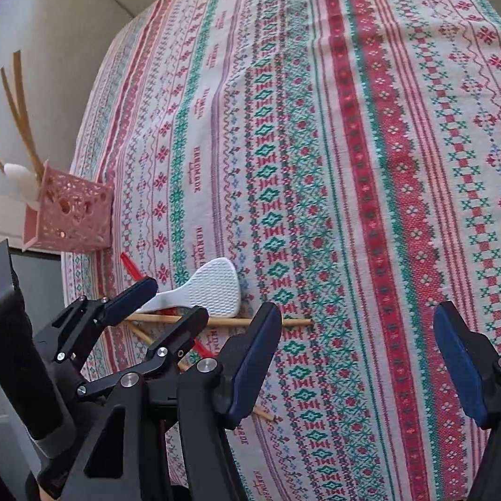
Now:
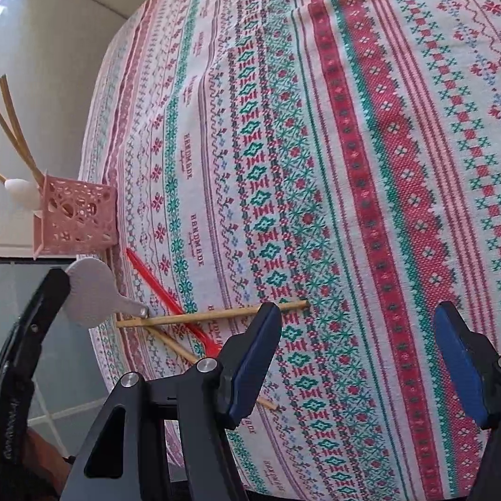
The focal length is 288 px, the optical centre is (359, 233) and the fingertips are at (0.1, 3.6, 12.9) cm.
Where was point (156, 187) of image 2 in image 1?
[159, 196]
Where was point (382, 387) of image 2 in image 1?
[378, 399]
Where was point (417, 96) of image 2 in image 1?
[424, 141]
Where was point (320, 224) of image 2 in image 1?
[330, 248]
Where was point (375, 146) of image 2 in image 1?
[384, 183]
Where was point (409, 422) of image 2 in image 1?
[401, 431]
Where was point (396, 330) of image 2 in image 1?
[393, 347]
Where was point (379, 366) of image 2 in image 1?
[376, 379]
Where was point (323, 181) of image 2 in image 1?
[334, 210]
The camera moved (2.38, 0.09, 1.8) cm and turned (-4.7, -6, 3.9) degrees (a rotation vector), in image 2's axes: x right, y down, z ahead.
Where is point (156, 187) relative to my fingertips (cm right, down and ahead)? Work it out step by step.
In image 1: (159, 196)
Lens distortion: too large to triangulate
Depth ≈ 21.8 cm
Right of the camera ≈ -19.1 cm
Down from the camera ≈ -4.3 cm
From the fingertips = (right, down, depth) - fingertips = (-19.1, -4.3, 21.8) - (0.1, 3.6, 12.9) = (-19.2, -7.9, 8.9) cm
Would the fingertips close on that exact spot? no
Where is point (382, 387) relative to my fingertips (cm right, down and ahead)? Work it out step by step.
In image 1: (378, 399)
Lens distortion: noticeable, but triangulation still works here
Without the rotation = (378, 399) rotated by (4.7, 6, -3.9) degrees = (417, 368)
Shift in x = 417 - 382 = 35 px
Pixels from centre = 417 - 359 = 58 px
Depth = (focal length * move right - pixels from centre * move ahead) / shift = (288 * 2.38 - 58 * 1.8) / 35 = (685.44 - 104.4) / 35 = 581.04 / 35 = 16.6 cm
Right of the camera ≈ 1.5 cm
Down from the camera ≈ 9.9 cm
From the fingertips = (right, down, depth) - fingertips = (1.5, 9.9, 16.6) - (0.1, 3.6, 12.9) = (1.4, 6.3, 3.7) cm
Would the fingertips close on that exact spot? no
